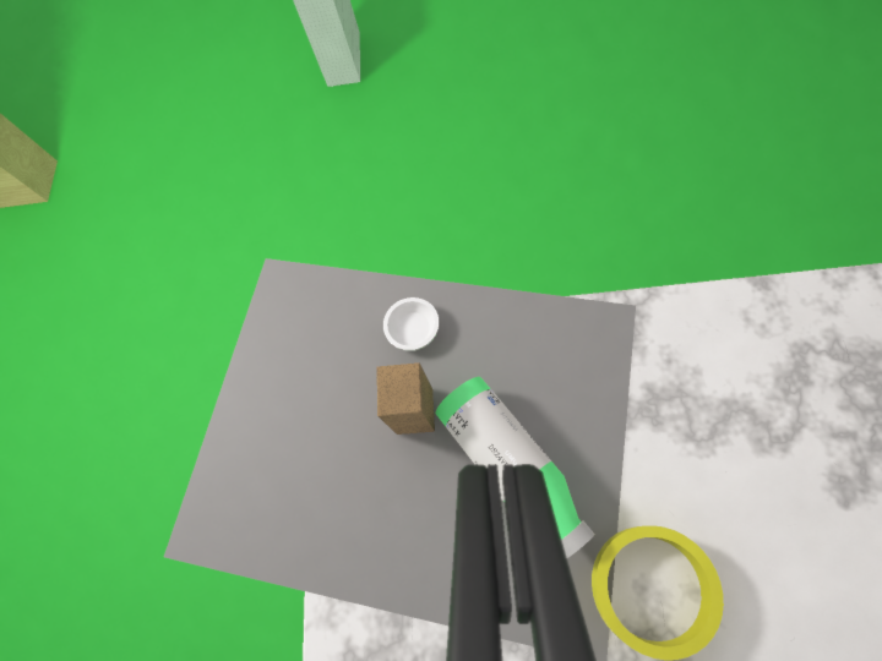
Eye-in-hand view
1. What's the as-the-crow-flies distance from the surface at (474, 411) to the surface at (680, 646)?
about 22.8 cm
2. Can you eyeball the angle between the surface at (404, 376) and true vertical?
about 90°
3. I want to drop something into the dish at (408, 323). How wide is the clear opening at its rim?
about 4.7 cm
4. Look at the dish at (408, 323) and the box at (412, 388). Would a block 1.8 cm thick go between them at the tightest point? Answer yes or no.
yes
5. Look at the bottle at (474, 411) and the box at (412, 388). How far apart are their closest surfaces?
about 0.5 cm
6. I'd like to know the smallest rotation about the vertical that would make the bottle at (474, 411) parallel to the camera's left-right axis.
about 53°
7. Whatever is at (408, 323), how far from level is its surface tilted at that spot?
about 0°
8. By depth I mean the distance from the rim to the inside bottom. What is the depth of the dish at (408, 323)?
about 1.3 cm
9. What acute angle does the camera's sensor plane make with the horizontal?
about 22°
